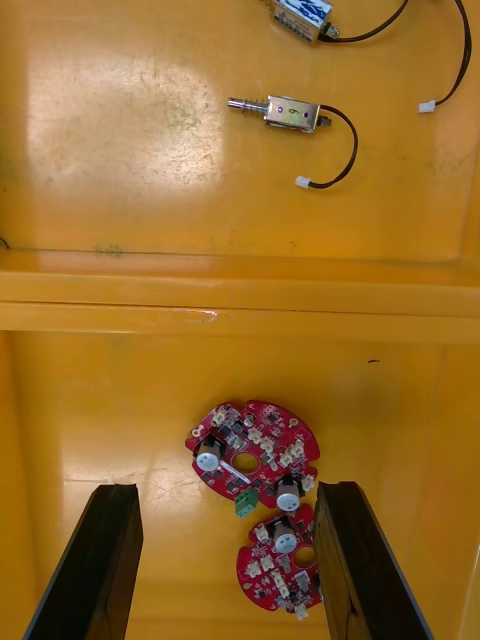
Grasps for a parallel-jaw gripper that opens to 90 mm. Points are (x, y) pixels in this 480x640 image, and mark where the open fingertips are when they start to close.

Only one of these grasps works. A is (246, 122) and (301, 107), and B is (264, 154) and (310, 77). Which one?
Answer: B

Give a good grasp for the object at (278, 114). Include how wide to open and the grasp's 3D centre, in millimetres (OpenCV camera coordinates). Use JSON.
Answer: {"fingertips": [[264, 145], [278, 80]], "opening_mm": 37, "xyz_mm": [24, -116, 231]}

